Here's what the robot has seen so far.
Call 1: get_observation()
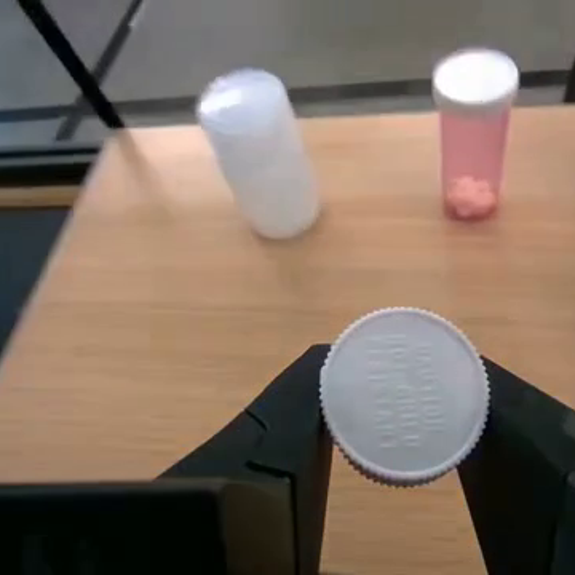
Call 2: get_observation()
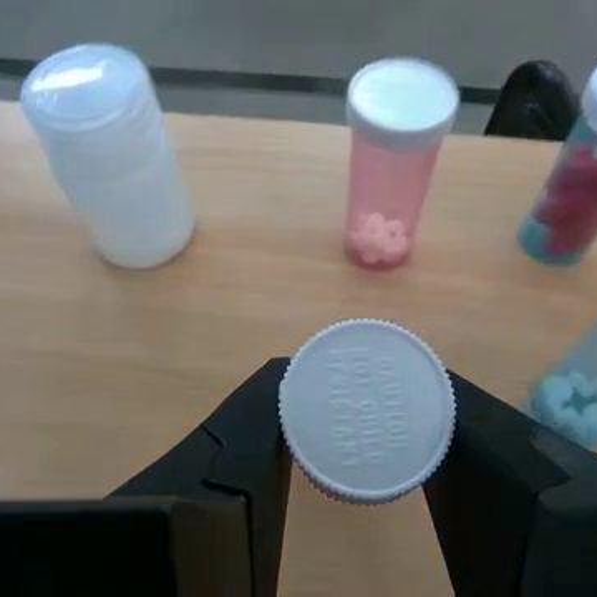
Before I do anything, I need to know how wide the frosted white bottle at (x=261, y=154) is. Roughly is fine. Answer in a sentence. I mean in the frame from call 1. It's about 3 cm across.
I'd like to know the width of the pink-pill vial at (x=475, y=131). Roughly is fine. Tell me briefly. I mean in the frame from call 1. The pink-pill vial at (x=475, y=131): about 2 cm.
